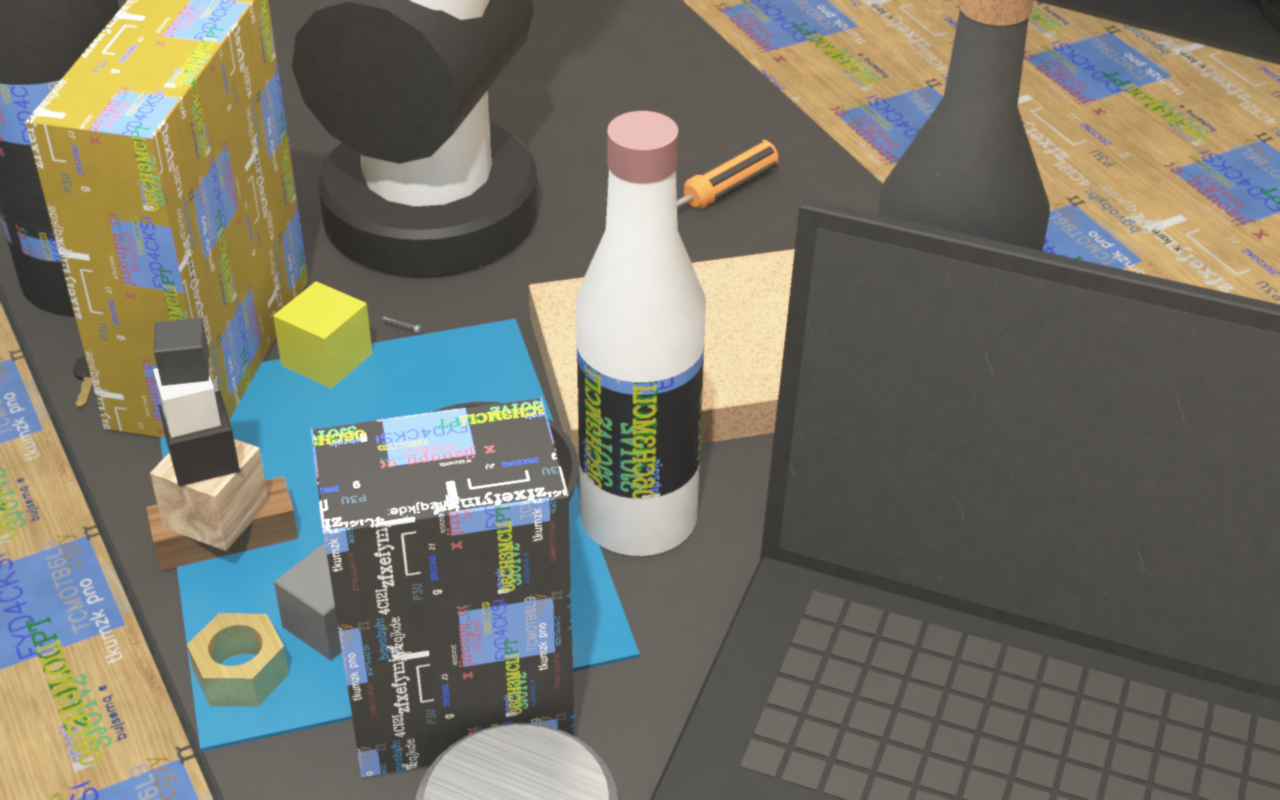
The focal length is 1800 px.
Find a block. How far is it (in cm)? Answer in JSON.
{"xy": [181, 351], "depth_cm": 81.3}
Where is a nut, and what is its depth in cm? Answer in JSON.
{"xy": [233, 642], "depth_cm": 84.3}
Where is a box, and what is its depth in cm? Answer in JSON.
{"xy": [172, 195], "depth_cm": 85.7}
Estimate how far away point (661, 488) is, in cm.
87.0
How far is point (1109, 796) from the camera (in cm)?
78.0
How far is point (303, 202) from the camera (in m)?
1.126
